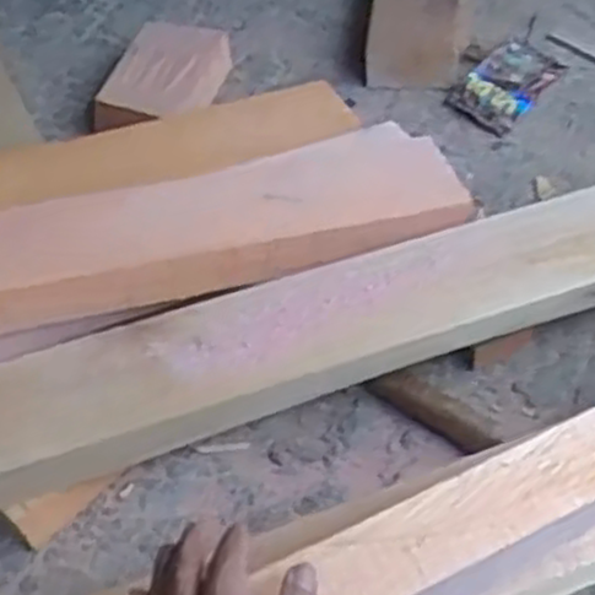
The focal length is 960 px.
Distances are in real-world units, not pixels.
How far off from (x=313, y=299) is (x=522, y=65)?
0.565 metres

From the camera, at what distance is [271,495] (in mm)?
962

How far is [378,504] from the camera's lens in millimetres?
765

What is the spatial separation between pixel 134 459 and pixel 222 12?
0.819 m

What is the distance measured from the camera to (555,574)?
28.79 inches

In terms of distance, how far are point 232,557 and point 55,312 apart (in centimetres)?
46.4

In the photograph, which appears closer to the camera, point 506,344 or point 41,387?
point 41,387

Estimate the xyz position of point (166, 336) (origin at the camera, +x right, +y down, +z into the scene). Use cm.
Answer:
(-12.6, 3.8, 92.5)

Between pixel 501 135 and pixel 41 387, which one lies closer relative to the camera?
pixel 41 387

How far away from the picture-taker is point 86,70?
140.4cm

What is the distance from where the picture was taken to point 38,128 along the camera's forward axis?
128.7 centimetres

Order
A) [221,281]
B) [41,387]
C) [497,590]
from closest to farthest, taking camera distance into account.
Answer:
1. [497,590]
2. [41,387]
3. [221,281]

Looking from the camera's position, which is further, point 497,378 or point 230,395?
point 497,378

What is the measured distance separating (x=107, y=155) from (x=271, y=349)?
1.175ft

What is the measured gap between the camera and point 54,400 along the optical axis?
0.878 m

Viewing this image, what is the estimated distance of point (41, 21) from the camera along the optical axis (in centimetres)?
147.4

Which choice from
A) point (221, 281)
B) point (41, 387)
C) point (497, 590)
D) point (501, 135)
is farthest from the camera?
point (501, 135)

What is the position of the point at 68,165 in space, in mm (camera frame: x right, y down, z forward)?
(-264, -152, 1114)

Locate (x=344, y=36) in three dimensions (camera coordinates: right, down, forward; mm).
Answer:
(65, -361, 1336)

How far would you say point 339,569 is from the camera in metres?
0.599

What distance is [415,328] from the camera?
36.89 inches

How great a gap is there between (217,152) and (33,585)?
54.8 centimetres

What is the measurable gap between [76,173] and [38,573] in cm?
46.0
